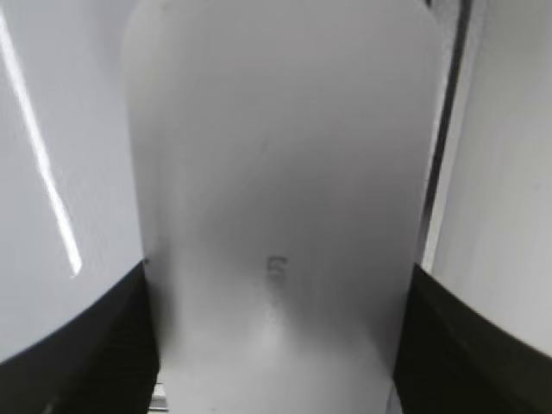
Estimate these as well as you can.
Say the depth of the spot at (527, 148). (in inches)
Roughly 6.7 inches.

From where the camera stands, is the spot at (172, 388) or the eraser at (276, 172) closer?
The nearer one is the eraser at (276, 172).

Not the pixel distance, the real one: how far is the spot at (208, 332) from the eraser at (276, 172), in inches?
Best guess: 1.9 inches.

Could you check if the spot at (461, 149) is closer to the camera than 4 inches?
no

